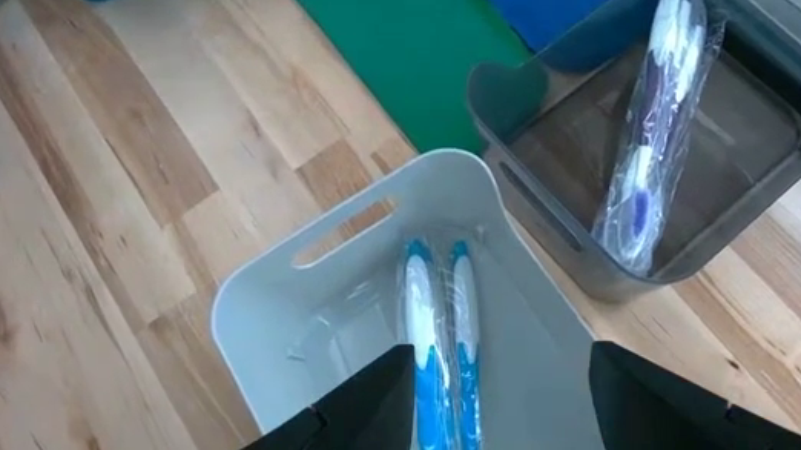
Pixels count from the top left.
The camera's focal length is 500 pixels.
The separation between the fingertips and the toothbrush at [465, 297] measures 6.4in.
